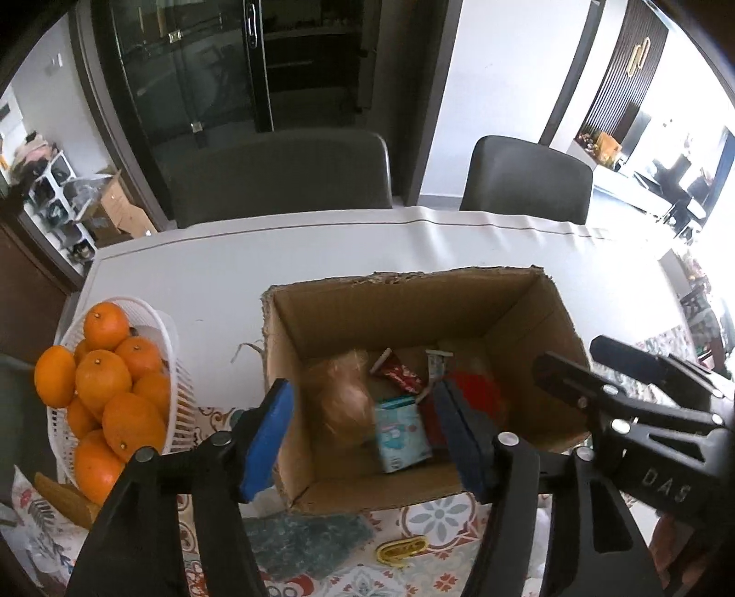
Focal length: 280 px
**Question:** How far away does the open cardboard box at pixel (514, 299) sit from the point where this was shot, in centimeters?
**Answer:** 24.7 cm

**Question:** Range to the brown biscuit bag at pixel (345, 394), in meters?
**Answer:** 0.253 m

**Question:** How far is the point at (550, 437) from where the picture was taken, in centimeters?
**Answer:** 18.8 cm

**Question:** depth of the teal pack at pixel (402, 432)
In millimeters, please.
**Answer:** 248 mm

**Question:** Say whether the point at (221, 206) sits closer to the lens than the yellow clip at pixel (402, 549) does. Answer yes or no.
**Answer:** No

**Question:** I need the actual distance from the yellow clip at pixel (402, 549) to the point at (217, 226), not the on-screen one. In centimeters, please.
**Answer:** 51.5 cm

